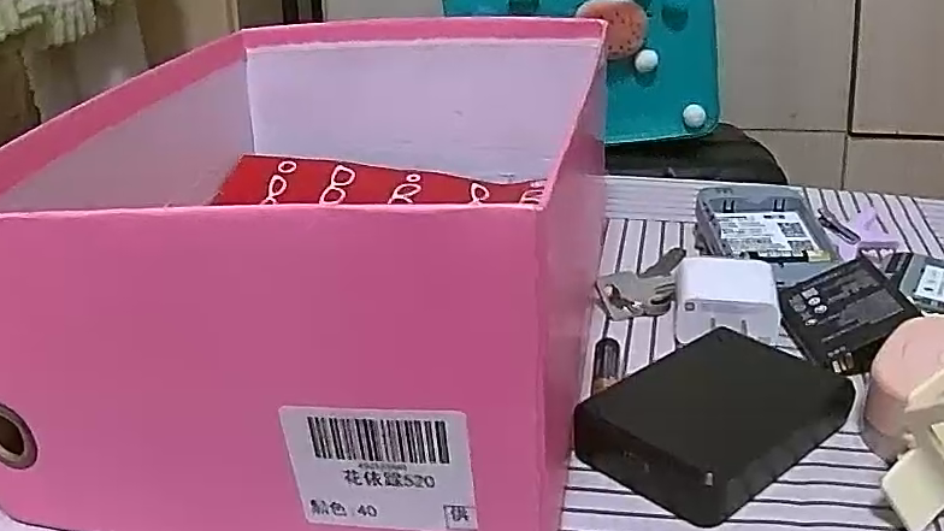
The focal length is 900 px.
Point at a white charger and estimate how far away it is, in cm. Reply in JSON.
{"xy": [720, 293], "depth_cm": 36.4}
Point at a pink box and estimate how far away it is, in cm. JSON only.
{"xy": [352, 385], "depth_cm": 21.9}
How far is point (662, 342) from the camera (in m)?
0.373
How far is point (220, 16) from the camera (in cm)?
115.8
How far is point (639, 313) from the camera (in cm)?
39.3
